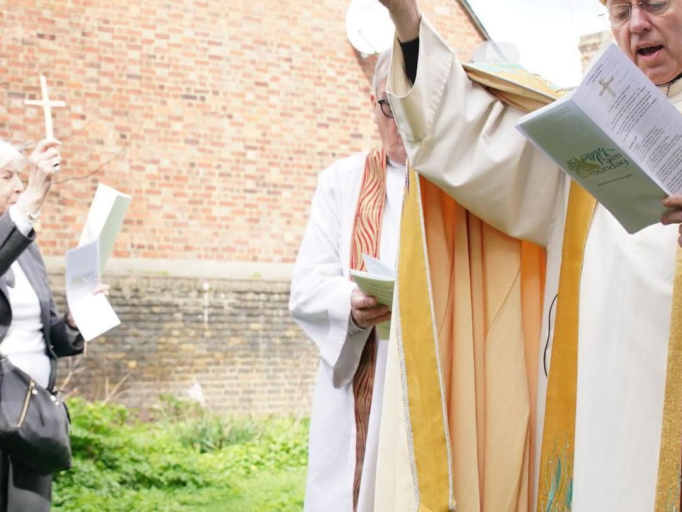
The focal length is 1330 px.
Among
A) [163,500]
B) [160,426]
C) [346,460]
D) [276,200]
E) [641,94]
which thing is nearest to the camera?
[641,94]

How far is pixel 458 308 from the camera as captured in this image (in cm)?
363

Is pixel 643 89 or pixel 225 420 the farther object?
pixel 225 420

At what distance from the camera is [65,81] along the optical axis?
48.2 feet

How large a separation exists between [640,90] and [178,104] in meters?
13.3

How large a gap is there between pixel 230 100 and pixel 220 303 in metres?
2.51

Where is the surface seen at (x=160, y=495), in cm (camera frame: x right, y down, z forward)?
(-138, 184, 1008)

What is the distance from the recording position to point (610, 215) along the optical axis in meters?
3.32

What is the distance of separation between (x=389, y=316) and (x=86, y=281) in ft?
5.06

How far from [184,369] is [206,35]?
4030 mm

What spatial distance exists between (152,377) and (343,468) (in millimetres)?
10796

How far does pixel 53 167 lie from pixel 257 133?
38.3 ft

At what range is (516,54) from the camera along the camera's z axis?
4.16 metres

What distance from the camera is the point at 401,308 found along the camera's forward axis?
11.7 ft

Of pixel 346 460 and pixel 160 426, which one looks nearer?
pixel 346 460

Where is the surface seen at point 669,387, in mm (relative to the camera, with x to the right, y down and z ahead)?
(738, 297, 3092)

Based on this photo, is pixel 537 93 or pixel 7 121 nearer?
pixel 537 93

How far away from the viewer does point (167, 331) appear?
49.6 ft

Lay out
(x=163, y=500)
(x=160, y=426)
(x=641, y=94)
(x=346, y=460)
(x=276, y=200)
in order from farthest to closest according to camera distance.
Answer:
(x=276, y=200) → (x=160, y=426) → (x=163, y=500) → (x=346, y=460) → (x=641, y=94)

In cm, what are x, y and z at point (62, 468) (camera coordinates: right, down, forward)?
(-109, 83, 512)

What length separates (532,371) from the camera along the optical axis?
3636 millimetres

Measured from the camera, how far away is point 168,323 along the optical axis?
15.1 metres

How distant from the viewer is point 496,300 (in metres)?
3.68
